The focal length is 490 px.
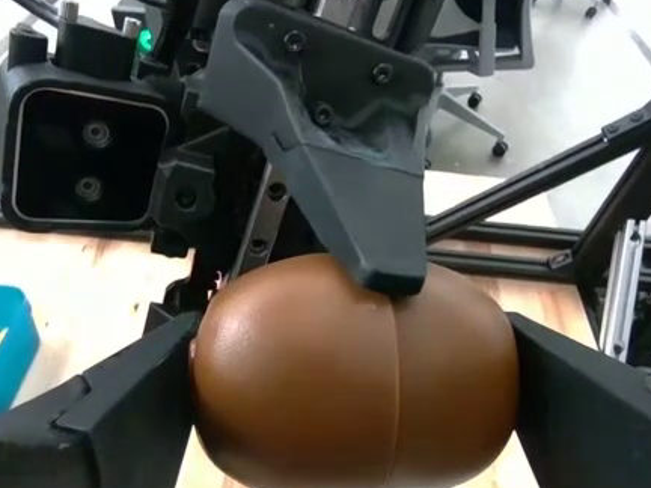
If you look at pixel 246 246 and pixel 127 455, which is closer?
pixel 127 455

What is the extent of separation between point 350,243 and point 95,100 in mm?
93

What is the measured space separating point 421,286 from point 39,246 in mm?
589

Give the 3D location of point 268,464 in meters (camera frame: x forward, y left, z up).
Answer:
(0.084, 0.010, -0.038)

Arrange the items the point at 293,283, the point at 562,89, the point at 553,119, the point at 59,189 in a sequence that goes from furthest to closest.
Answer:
1. the point at 562,89
2. the point at 553,119
3. the point at 59,189
4. the point at 293,283

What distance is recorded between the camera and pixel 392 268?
90mm

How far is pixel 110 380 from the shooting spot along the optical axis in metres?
0.070

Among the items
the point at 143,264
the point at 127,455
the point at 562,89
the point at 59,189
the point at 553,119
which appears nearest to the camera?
the point at 127,455

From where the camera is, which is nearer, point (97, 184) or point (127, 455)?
point (127, 455)

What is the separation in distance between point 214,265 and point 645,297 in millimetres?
613

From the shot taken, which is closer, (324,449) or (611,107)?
(324,449)

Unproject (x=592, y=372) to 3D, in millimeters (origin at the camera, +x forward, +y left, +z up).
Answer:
(77, -42, -20)

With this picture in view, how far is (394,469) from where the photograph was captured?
84mm

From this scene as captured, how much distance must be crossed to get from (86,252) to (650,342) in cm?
71.0

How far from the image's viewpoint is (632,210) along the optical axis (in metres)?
0.496

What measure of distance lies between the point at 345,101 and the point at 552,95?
8.408ft

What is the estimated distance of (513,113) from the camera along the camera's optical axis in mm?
2219

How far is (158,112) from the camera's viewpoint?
0.150 metres

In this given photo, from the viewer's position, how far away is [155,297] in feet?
1.738

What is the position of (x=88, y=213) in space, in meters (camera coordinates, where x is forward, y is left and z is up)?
(0.151, 0.075, 0.010)

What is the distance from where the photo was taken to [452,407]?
8.6cm

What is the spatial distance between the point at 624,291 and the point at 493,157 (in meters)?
1.543

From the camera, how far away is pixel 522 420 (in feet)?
0.308
